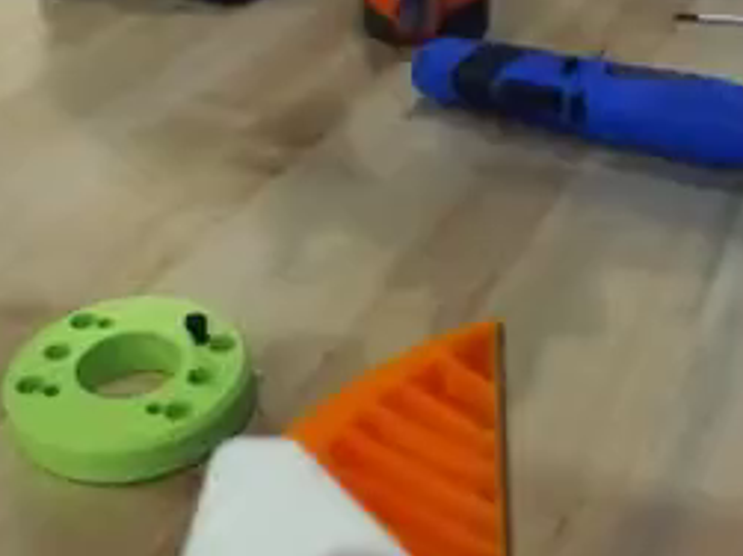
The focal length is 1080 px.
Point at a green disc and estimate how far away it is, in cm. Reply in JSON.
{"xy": [128, 385], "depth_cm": 42.0}
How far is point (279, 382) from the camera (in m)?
0.429
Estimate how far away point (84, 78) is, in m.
0.636
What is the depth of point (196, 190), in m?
0.542
